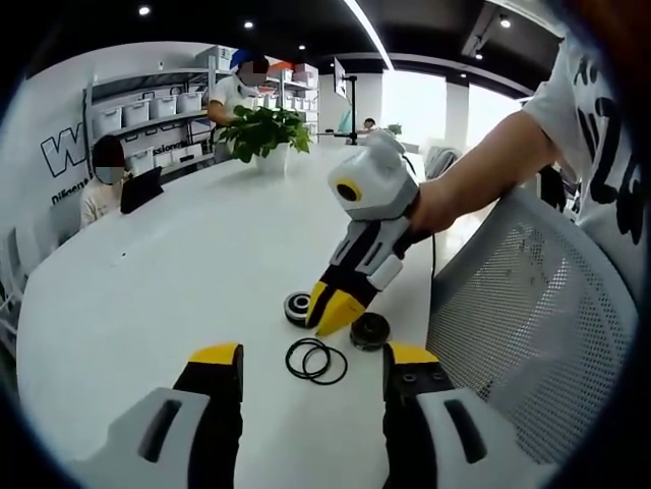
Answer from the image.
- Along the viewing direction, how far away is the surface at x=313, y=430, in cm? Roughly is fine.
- 14 cm
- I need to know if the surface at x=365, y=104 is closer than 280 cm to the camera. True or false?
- False
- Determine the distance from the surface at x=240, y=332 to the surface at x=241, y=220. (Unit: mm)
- 307 mm
